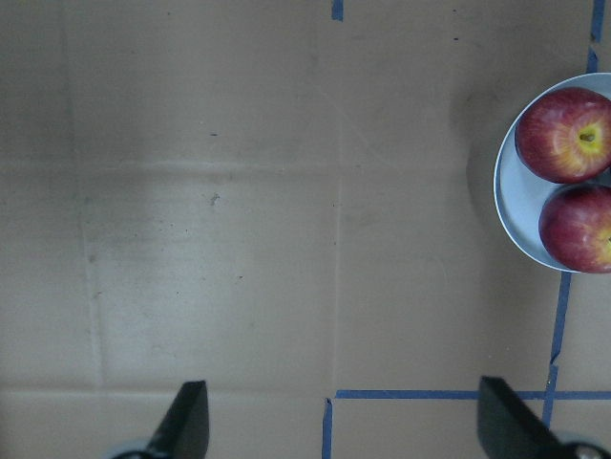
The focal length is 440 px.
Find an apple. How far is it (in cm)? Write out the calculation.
Position in the image: (563, 133)
Edges: (563, 88), (563, 183)
Apparent size = 183 - 88 = 95 px
True size ≈ 7.7 cm
Distance = focal length * true size / apparent size = 440 * 7.7 / 95 = 35.7 cm
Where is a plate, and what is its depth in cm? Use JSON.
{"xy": [522, 193], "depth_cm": 41.4}
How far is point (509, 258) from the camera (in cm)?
43.8
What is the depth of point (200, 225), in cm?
43.3
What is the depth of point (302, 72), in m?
0.405
